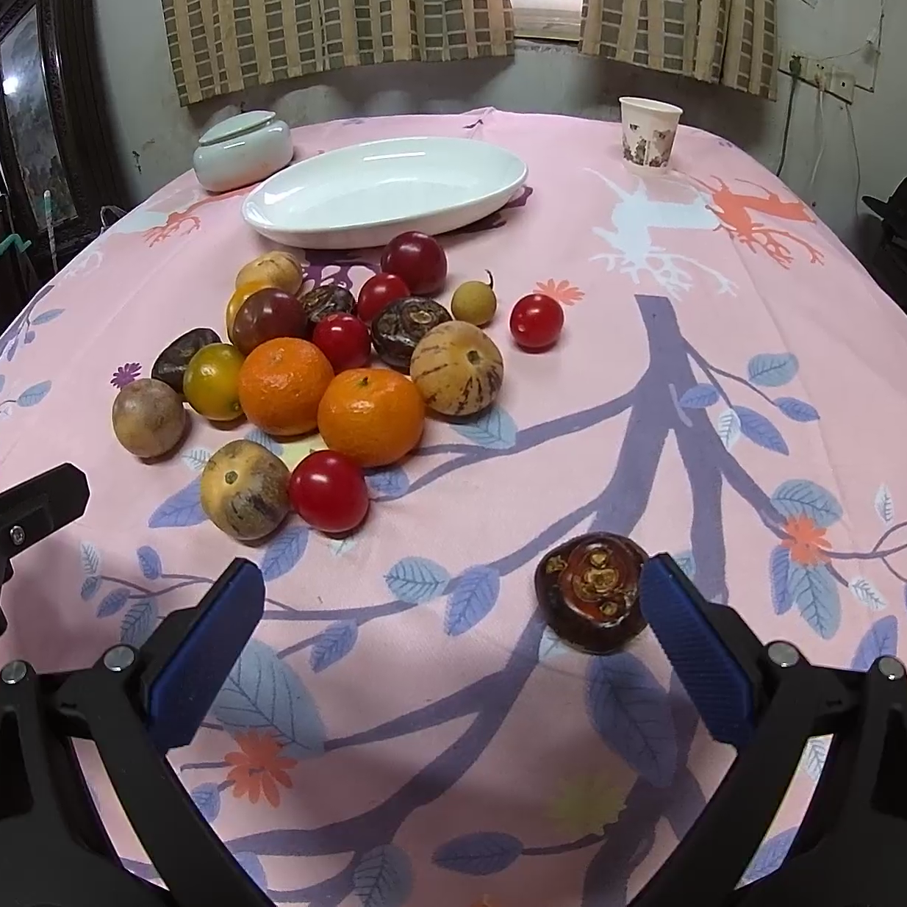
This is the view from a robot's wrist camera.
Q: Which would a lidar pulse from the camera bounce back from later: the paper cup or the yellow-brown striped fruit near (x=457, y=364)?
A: the paper cup
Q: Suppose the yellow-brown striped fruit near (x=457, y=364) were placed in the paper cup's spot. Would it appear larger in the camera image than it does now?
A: no
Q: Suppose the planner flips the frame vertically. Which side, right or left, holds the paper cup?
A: right
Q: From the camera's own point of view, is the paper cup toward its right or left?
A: right
